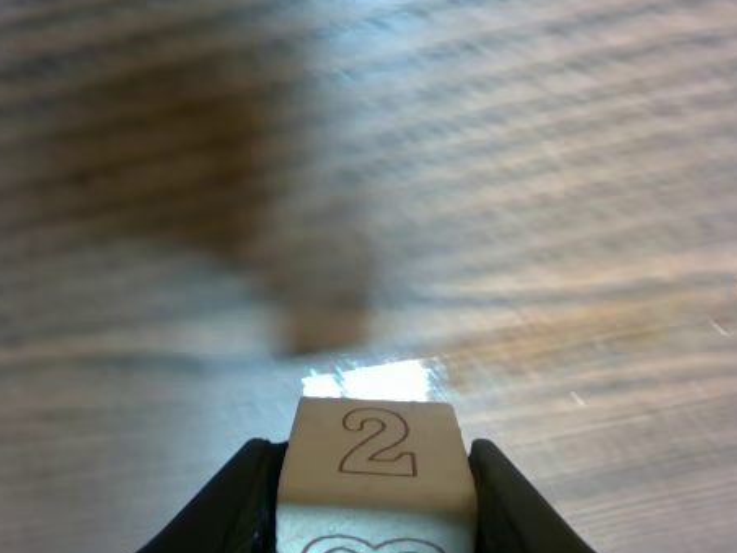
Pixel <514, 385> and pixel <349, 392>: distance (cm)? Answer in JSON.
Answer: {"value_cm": 4.6}
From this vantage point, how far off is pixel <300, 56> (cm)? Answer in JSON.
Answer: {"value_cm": 10.6}
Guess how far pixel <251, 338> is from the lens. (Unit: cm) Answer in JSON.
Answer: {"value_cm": 12.6}
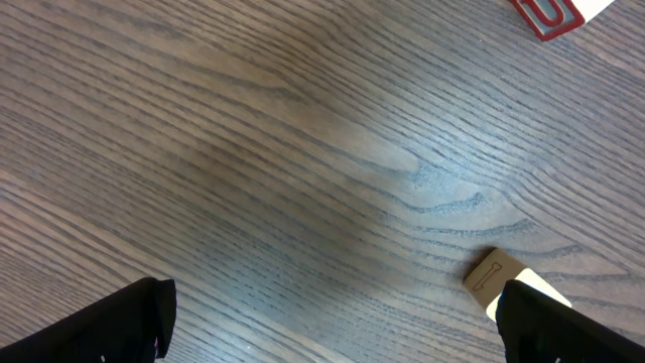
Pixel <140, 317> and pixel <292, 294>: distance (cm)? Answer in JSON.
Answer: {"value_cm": 11.2}
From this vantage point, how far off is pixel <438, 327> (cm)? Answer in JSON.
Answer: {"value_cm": 18.6}
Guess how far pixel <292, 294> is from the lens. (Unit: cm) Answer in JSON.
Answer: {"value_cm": 18.6}
